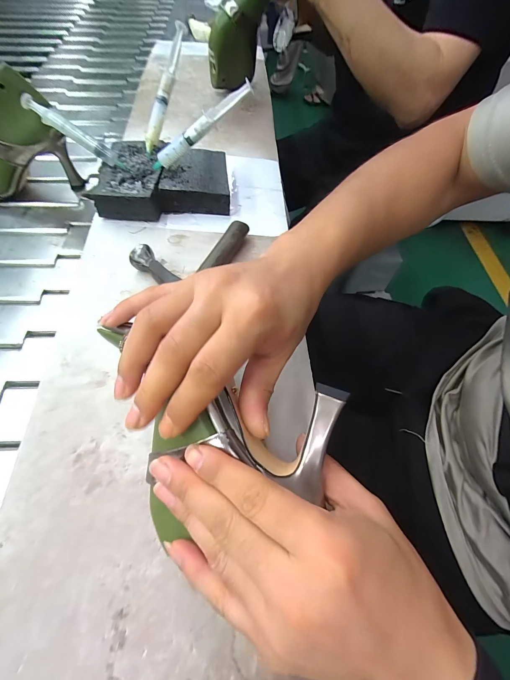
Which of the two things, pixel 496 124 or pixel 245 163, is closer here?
pixel 496 124

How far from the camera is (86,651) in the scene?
0.18 meters

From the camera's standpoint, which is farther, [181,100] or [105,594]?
[181,100]

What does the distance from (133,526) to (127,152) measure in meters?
0.44

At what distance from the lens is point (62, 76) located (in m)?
0.70

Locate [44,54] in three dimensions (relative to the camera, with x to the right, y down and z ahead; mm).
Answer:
(-564, -764, 771)

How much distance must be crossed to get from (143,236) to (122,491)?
28.0 centimetres

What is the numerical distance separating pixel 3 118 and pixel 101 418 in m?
0.44

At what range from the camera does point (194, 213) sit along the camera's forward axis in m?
0.38

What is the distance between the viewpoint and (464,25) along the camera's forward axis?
44.8 centimetres

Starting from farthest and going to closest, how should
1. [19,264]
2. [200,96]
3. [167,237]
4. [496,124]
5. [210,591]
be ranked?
[200,96]
[19,264]
[167,237]
[496,124]
[210,591]

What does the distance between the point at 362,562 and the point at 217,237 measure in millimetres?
344

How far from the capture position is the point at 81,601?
190 millimetres

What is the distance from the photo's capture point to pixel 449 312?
0.41 m

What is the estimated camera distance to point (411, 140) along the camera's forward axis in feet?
0.94

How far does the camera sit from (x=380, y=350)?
16.37 inches

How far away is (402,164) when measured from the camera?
0.26m

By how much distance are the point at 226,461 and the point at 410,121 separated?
611 millimetres

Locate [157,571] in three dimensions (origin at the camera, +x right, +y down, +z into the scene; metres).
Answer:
(-0.068, 0.161, 0.200)

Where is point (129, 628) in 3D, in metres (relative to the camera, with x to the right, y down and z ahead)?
(-0.081, 0.185, 0.185)

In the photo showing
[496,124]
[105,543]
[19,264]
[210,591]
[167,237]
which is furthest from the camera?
[19,264]
